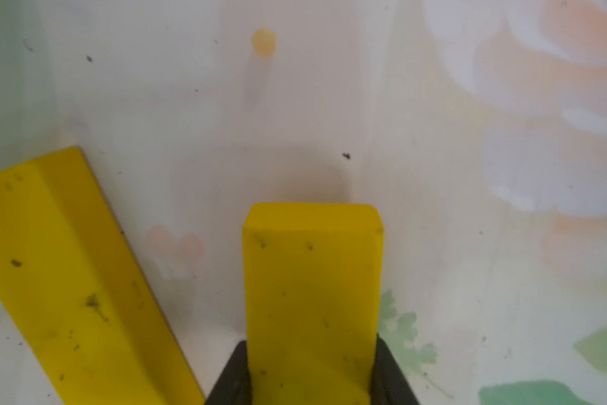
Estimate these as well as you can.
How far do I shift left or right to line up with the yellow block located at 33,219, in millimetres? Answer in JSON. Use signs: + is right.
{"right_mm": -69}
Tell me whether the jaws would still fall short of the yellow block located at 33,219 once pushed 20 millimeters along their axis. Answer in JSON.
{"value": false}
